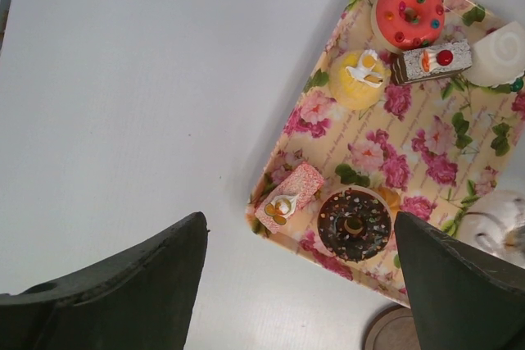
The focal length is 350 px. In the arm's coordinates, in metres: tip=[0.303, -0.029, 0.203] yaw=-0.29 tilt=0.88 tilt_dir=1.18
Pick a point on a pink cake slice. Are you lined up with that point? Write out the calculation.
Pink cake slice: at (304, 181)
Where the gripper would land if lowered straight down: (282, 199)
Gap right in the image ≈ 0.020 m
Gap up in the image ≈ 0.014 m
Image right, in the arm's axes = (cos(yaw), sin(yaw)) = (cos(-0.29), sin(-0.29)) = (0.958, -0.286)
Image up, in the arm's axes = (-sin(yaw), cos(yaw)) = (0.286, 0.958)
Move = gap right × image right + gap up × image up = 0.020 × (0.958, -0.286) + 0.014 × (0.286, 0.958) = (0.023, 0.008) m
Goal = tip + move = (0.303, -0.029) + (0.023, 0.008) = (0.326, -0.021) m
Distance to move = √(0.023² + 0.008²) = 0.024 m
Lined up (within 0.02 m)? 0.024 ≥ 0.02, so no
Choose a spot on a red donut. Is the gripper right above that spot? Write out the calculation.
Red donut: at (408, 15)
Where the gripper would land if lowered straight down: (282, 199)
Gap right in the image ≈ 0.116 m
Gap up in the image ≈ 0.165 m
Image right, in the arm's axes = (cos(yaw), sin(yaw)) = (cos(-0.29), sin(-0.29)) = (0.958, -0.286)
Image up, in the arm's axes = (-sin(yaw), cos(yaw)) = (0.286, 0.958)
Move = gap right × image right + gap up × image up = 0.116 × (0.958, -0.286) + 0.165 × (0.286, 0.958) = (0.158, 0.125) m
Goal = tip + move = (0.303, -0.029) + (0.158, 0.125) = (0.461, 0.096) m
Distance to move = √(0.158² + 0.125²) = 0.201 m
Lined up (within 0.02 m)? 0.201 ≥ 0.02, so no
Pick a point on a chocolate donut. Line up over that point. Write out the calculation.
Chocolate donut: at (355, 221)
Where the gripper would land if lowered straight down: (282, 199)
Gap right in the image ≈ 0.065 m
Gap up in the image ≈ -0.021 m
Image right, in the arm's axes = (cos(yaw), sin(yaw)) = (cos(-0.29), sin(-0.29)) = (0.958, -0.286)
Image up, in the arm's axes = (-sin(yaw), cos(yaw)) = (0.286, 0.958)
Move = gap right × image right + gap up × image up = 0.065 × (0.958, -0.286) + (-0.021) × (0.286, 0.958) = (0.056, -0.039) m
Goal = tip + move = (0.303, -0.029) + (0.056, -0.039) = (0.359, -0.068) m
Distance to move = √(0.056² + (-0.039)²) = 0.068 m
Already lined up (within 0.02 m)? 0.068 ≥ 0.02, so no
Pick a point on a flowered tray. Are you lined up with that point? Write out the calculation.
Flowered tray: at (422, 148)
Where the gripper would land if lowered straight down: (282, 199)
Gap right in the image ≈ 0.142 m
Gap up in the image ≈ 0.046 m
Image right, in the arm's axes = (cos(yaw), sin(yaw)) = (cos(-0.29), sin(-0.29)) = (0.958, -0.286)
Image up, in the arm's axes = (-sin(yaw), cos(yaw)) = (0.286, 0.958)
Move = gap right × image right + gap up × image up = 0.142 × (0.958, -0.286) + 0.046 × (0.286, 0.958) = (0.149, 0.003) m
Goal = tip + move = (0.303, -0.029) + (0.149, 0.003) = (0.452, -0.026) m
Distance to move = √(0.149² + 0.003²) = 0.149 m
Lined up (within 0.02 m)? 0.149 ≥ 0.02, so no
